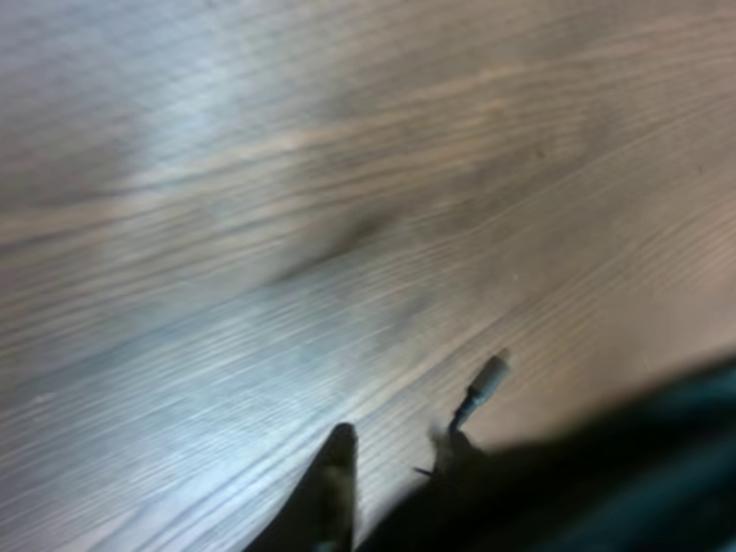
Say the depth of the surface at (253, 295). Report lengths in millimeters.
276 millimeters
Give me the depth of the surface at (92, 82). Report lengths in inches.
8.8 inches
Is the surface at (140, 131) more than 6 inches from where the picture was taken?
yes
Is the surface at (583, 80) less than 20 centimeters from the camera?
no
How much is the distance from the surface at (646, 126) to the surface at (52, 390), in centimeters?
42.7 centimeters
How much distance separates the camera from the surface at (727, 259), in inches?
18.7 inches
